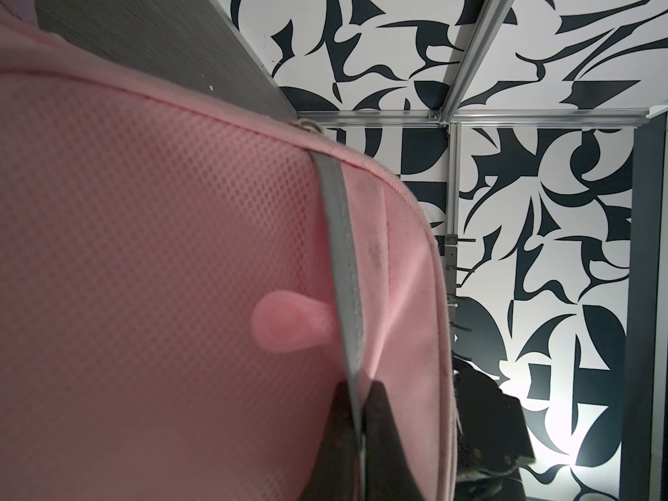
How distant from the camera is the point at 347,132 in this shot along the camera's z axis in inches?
32.91

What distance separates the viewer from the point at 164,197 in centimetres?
7.1

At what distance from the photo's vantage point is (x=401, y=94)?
0.717 meters

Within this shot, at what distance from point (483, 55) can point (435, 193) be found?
358 millimetres

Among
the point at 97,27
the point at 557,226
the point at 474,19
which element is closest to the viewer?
the point at 97,27

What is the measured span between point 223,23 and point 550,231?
2.947 feet

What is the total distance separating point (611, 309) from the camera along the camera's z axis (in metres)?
0.739

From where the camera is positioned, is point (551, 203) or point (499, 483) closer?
point (499, 483)

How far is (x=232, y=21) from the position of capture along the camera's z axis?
488 millimetres

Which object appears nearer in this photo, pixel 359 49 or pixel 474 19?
pixel 474 19

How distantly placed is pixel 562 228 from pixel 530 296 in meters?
0.202

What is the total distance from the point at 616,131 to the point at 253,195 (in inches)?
42.70

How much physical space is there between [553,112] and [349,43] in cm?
61.0

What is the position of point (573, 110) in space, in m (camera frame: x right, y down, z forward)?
(0.662, -0.361, 0.718)

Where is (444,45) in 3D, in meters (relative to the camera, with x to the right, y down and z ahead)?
(0.218, -0.380, 0.529)

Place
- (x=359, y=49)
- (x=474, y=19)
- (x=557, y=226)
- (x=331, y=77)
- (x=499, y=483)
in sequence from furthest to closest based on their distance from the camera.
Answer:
(x=557, y=226)
(x=331, y=77)
(x=359, y=49)
(x=474, y=19)
(x=499, y=483)

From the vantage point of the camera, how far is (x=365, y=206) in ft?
0.268

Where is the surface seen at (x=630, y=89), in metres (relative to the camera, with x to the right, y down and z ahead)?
(0.717, -0.363, 0.616)

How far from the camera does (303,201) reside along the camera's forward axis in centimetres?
8.1

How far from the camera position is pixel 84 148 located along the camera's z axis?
66 millimetres

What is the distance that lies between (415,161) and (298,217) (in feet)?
2.662

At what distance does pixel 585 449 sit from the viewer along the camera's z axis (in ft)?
2.476
